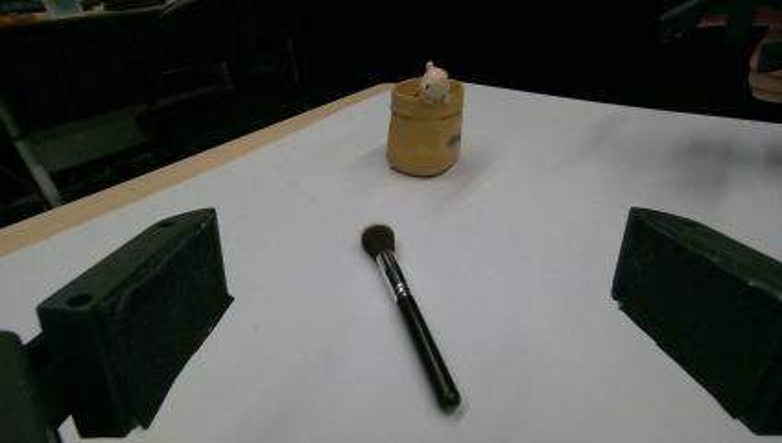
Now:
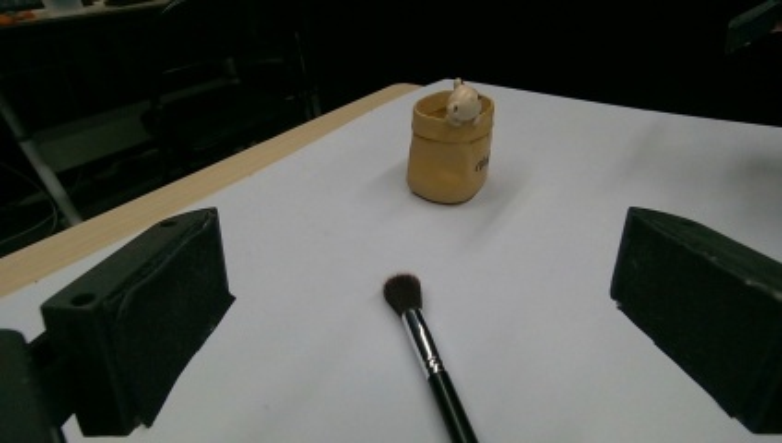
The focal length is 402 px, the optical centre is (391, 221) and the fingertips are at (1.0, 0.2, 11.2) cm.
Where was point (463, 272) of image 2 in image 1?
[434, 228]
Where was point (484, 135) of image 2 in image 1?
[454, 114]
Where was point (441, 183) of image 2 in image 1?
[417, 157]
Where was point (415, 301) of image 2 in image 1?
[388, 245]
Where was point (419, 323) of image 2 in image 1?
[391, 262]
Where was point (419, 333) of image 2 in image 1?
[391, 269]
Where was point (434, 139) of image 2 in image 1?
[409, 116]
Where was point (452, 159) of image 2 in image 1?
[426, 134]
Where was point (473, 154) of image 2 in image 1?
[444, 129]
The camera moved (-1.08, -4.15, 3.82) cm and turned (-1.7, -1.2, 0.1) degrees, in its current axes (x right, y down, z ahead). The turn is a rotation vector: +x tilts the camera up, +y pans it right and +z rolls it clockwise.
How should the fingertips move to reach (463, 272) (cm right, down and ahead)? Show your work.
In image 1: (434, 228)
Lens distortion: small
With the camera's turn undone = (434, 228) rotated by (1.7, 1.2, -0.1) degrees = (443, 216)
Shift in y = 216 − 272 = -56 px
Pixels from centre = 216 − 221 = -5 px
Depth = (focal length × move down − pixels from centre × move ahead) / shift = (402 × (-4.15) − (-5) × 3.82) / (-56) = (-1668.3 − (-19.1)) / (-56) = -1649.2 / (-56) = 29.4 cm
Right of the camera = (x − centre x) × depth / focal length = (463 − 391) × 29.4 / 402 = 5.3 cm
Down from the camera = (y − centre y) × depth / focal length = (272 − 221) × 29.4 / 402 = 3.7 cm
Offset = (right, down, depth) − fingertips = (5.3, 3.7, 29.4) − (1.0, 0.2, 11.2) = (4.3, 3.5, 18.2) cm
If I closed now, would that point be between the fingertips? no
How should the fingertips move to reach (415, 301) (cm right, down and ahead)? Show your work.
In image 1: (388, 245)
Lens distortion: small
With the camera's turn undone = (388, 245) rotated by (1.7, 1.2, -0.1) degrees = (396, 233)
Shift in y = 233 − 301 = -68 px
Pixels from centre = 233 − 221 = 12 px
Depth = (focal length × move down − pixels from centre × move ahead) / shift = (402 × (-4.15) − 12 × 3.82) / (-68) = (-1668.3 − 45.84) / (-68) = -1714.14 / (-68) = 25.2 cm
Right of the camera = (x − centre x) × depth / focal length = (415 − 391) × 25.2 / 402 = 1.5 cm
Down from the camera = (y − centre y) × depth / focal length = (301 − 221) × 25.2 / 402 = 5.0 cm
Offset = (right, down, depth) − fingertips = (1.5, 5.0, 25.2) − (1.0, 0.2, 11.2) = (0.5, 4.8, 14.0) cm
If I closed now, would that point be between the fingertips? no
